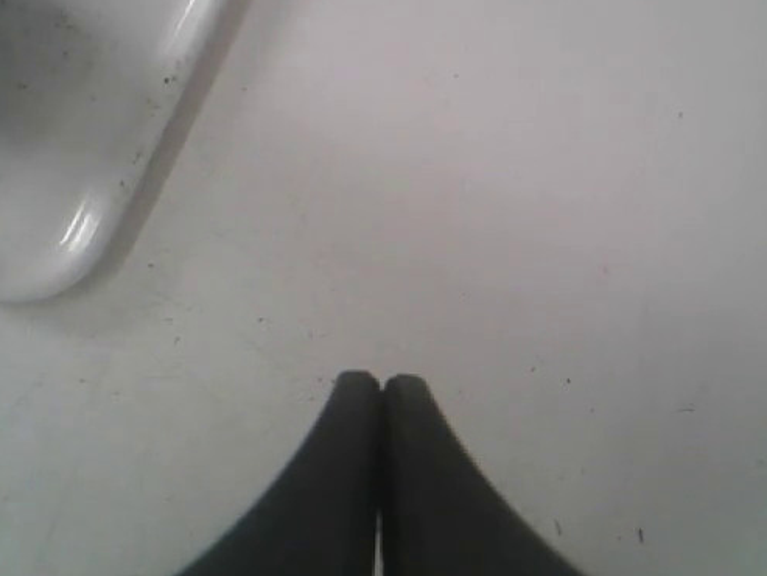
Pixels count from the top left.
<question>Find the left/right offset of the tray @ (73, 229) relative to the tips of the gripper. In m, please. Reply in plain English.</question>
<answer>The sideways correction needed to align the end effector with the tray @ (73, 229) is 0.111 meters left.</answer>
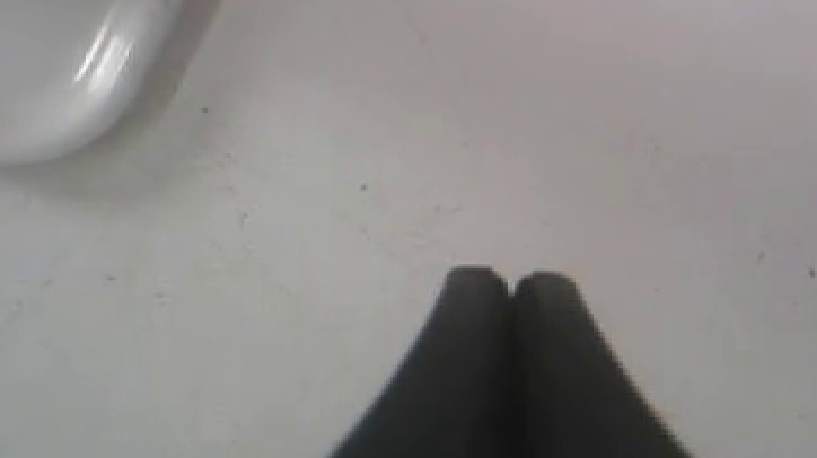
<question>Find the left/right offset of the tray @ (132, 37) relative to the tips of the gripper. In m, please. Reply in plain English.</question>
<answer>The sideways correction needed to align the end effector with the tray @ (132, 37) is 0.096 meters left.</answer>
